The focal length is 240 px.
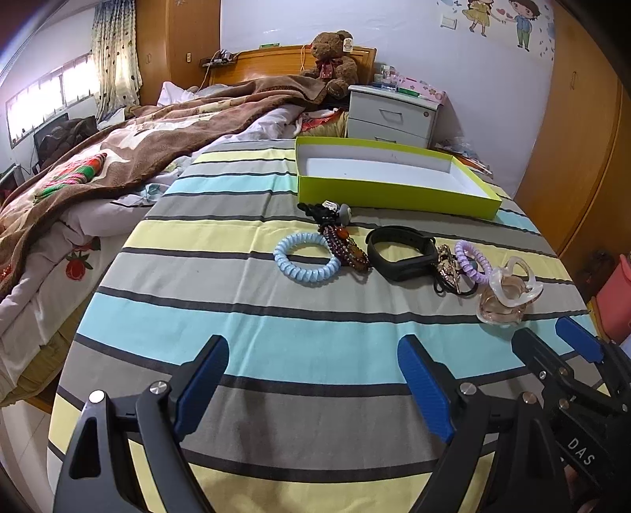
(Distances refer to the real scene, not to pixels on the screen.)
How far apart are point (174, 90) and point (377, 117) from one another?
1.598 m

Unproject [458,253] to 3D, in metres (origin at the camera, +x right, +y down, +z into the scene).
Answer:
(0.131, -0.016, 0.189)

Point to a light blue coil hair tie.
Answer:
[305,258]

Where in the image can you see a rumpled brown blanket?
(118, 158)

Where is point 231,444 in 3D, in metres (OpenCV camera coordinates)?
(-0.043, 0.092, 0.100)

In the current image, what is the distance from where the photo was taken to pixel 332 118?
954mm

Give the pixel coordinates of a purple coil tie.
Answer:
[471, 259]

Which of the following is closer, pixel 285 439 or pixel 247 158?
pixel 285 439

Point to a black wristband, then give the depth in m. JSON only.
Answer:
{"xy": [402, 252], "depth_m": 0.210}

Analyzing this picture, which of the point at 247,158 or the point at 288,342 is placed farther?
the point at 247,158

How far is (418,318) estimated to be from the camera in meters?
0.162

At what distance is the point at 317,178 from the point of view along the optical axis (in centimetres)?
22.3

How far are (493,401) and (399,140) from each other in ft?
3.647

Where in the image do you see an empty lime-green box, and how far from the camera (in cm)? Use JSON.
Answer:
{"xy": [394, 195], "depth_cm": 24.1}

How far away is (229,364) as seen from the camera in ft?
0.437

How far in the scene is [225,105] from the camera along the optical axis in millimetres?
900

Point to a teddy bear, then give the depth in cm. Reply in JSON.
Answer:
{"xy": [331, 62], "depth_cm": 90.6}

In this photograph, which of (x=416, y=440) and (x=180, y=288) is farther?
(x=180, y=288)

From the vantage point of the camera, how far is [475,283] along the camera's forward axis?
0.612 feet

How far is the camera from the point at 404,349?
10.8 centimetres

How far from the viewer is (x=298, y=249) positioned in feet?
0.670

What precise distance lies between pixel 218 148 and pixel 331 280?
1.168 feet

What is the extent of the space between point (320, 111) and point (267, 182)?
3.047ft
